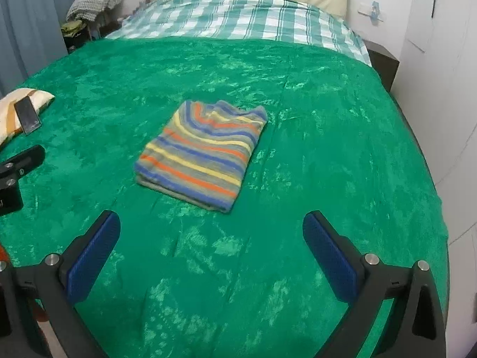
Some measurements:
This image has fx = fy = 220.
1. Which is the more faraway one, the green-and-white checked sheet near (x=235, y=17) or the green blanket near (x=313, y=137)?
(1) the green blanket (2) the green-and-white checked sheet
2
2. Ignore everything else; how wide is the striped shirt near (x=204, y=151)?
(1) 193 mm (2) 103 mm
1
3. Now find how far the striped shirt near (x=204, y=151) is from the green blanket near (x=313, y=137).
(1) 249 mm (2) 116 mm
1
